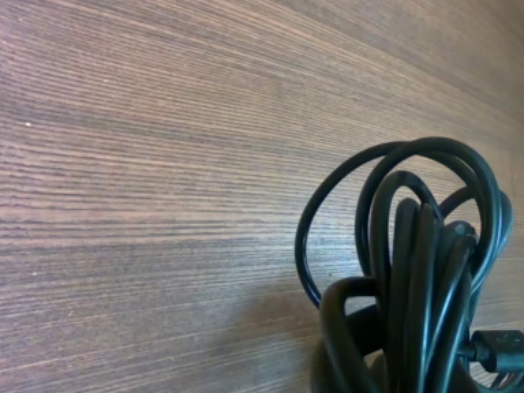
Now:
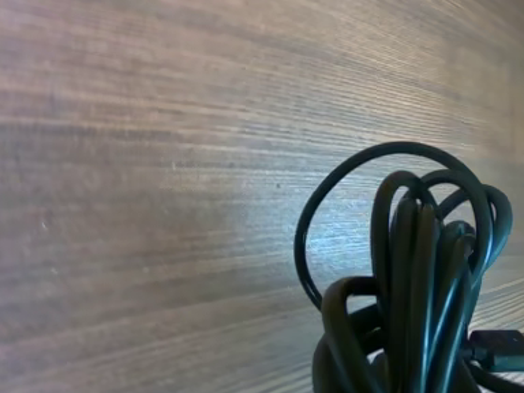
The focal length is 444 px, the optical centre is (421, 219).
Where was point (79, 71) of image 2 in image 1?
[192, 197]
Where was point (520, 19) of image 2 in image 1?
[516, 110]
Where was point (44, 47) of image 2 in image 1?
[171, 181]
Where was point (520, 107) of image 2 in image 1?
[520, 185]
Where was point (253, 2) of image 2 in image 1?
[311, 126]
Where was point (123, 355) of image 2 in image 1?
out of view
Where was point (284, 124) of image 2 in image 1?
[334, 222]
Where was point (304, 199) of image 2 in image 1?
hidden
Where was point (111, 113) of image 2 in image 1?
[212, 227]
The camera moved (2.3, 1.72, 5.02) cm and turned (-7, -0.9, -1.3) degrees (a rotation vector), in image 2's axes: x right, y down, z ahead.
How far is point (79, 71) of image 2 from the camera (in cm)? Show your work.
In image 1: (192, 197)
Lens distortion: small
With the camera's turn undone = (192, 197) rotated by (7, 0.9, 1.3) degrees = (199, 137)
Parallax in x = 199 - 79 = 120 px
Pixels from centre = 199 - 421 = -222 px
Depth = (focal length × move right - pixels from centre × move ahead) / parallax = (444 × 2.3 - (-222) × 5.02) / 120 = (1021.2 - (-1114.44)) / 120 = 2135.64 / 120 = 17.8 cm
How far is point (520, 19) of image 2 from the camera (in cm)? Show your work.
In image 1: (516, 110)
Lens distortion: small
With the camera's turn undone = (516, 110) rotated by (7, 0.9, 1.3) degrees = (530, 52)
Parallax in y = 52 - 19 = 33 px
Pixels from centre = 52 - 219 = -167 px
Depth = (focal length × move down - pixels from centre × move ahead) / parallax = (444 × 1.72 - (-167) × 5.02) / 33 = (763.68 - (-838.34)) / 33 = 1602.02 / 33 = 48.5 cm
